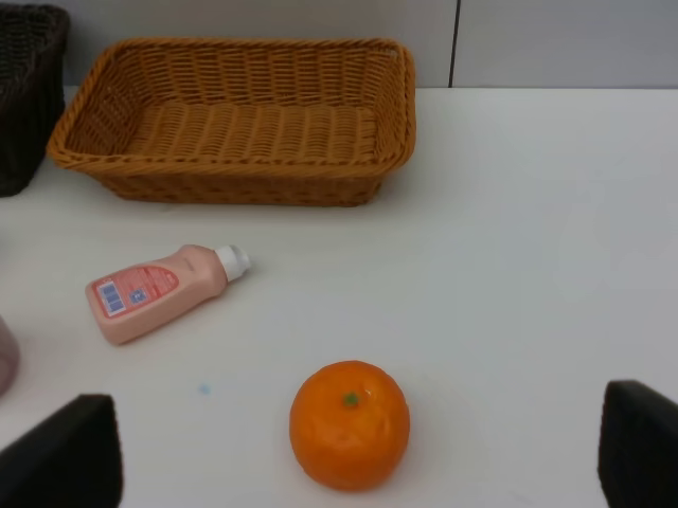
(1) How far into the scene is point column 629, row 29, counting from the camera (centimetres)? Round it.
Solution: 62
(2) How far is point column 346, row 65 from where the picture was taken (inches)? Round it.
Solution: 24
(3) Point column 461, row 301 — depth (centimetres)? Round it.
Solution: 48
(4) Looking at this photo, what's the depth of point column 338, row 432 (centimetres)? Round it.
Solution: 35
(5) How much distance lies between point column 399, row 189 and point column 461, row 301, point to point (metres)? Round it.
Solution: 0.14
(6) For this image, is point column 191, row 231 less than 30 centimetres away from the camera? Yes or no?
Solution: No
